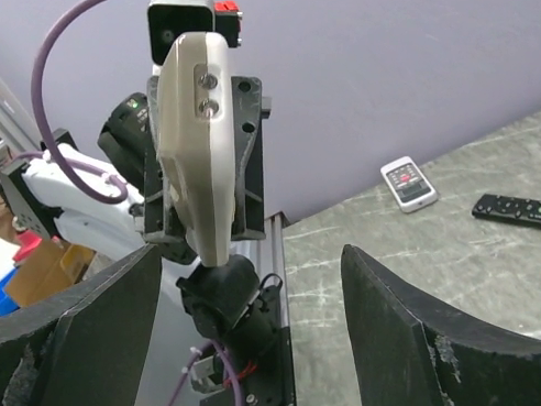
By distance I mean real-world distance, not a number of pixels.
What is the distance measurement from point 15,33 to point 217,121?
2.264ft

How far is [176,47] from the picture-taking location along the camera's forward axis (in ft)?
0.39

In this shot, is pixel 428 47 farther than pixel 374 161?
No

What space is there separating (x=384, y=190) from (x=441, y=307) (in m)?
0.64

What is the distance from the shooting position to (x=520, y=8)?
0.64m

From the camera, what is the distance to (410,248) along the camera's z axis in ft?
1.89

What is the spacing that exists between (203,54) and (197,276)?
1.281ft

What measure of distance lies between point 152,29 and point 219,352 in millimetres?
400

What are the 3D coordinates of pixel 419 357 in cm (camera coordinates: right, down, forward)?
(2.5, 2.6, 7.4)

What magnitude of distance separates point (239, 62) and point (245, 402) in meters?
0.48

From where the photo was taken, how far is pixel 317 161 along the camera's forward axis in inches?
29.69

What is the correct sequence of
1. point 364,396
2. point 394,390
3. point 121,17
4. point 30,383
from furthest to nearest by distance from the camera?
point 121,17
point 364,396
point 394,390
point 30,383

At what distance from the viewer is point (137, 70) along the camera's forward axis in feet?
2.22

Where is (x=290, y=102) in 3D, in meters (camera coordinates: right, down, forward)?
(0.033, -0.162, 0.702)

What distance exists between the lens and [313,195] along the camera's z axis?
0.79 m

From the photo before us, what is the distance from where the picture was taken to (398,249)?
58.8cm

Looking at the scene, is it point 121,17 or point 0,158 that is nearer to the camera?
point 121,17

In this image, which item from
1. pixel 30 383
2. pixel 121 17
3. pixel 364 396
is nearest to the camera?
pixel 30 383

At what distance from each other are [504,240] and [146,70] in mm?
559

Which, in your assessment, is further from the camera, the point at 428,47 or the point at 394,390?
the point at 428,47

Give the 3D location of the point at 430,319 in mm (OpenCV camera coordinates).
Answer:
(31, 22, 83)

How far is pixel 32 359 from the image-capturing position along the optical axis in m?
0.07

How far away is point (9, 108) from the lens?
2.290 feet
